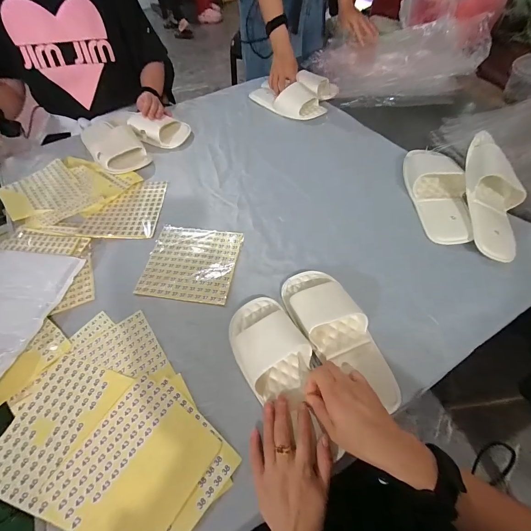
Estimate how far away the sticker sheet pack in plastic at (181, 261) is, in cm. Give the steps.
Edge pixels: (133, 293), (242, 235)
True span across the line of sight ≈ 23.3 cm
Span in the image = √((242 - 133)² + (293 - 235)²) = 123 px
Focal length ≈ 270 px
Depth = focal length · true span / span in the image = 270 · 23.3 / 123 = 51.1 cm
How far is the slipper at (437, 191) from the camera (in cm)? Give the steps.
Edge pixels: (430, 151), (443, 245)
True span across the line of sight ≈ 19.6 cm
Span in the image = √((443 - 430)² + (245 - 151)²) = 95 px
Depth = focal length · true span / span in the image = 270 · 19.6 / 95 = 55.7 cm
